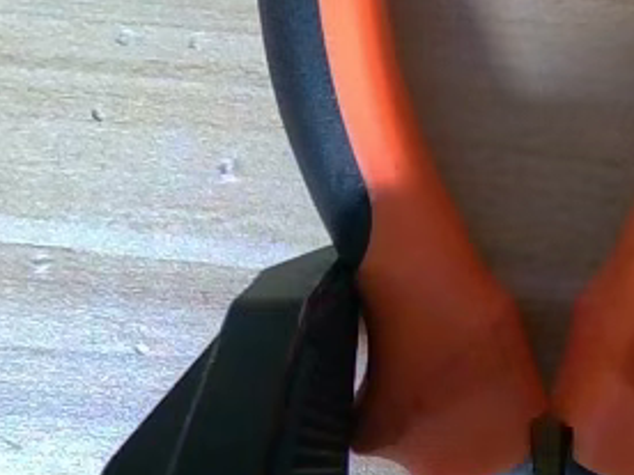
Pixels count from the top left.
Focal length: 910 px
Operator: From where this photo was taken, how far away is pixel x=327, y=113?
Robot: 8.4 centimeters.
Operator: Estimate how far from the lens pixel x=279, y=205 is.
Robot: 10.1 centimeters.
Operator: Need depth of pixel x=272, y=63 from the camera.
Robot: 9.1 centimeters.
Operator: Tell me if pixel x=104, y=400 is farther away than pixel x=586, y=375.
Robot: Yes.
Operator: Checking: how far is pixel x=410, y=3 from my camera right now?
Robot: 10.5 centimeters.
Operator: distance from camera to pixel x=600, y=5?
Robot: 9.8 centimeters.
